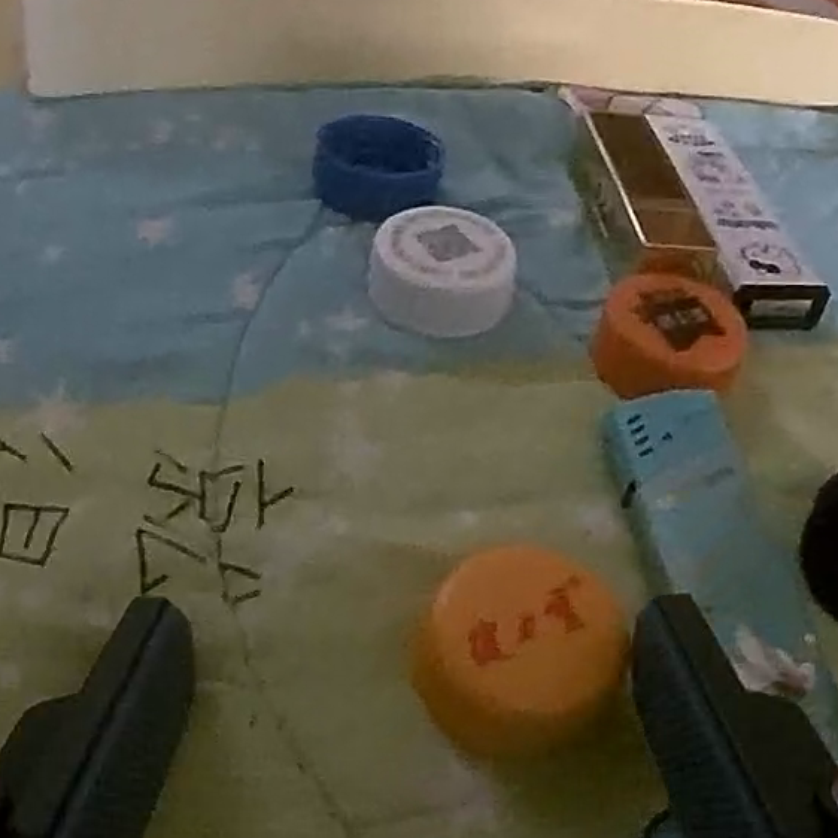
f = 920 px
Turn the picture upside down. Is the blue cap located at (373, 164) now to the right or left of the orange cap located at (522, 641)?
Right
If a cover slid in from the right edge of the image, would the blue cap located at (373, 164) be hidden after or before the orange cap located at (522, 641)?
After
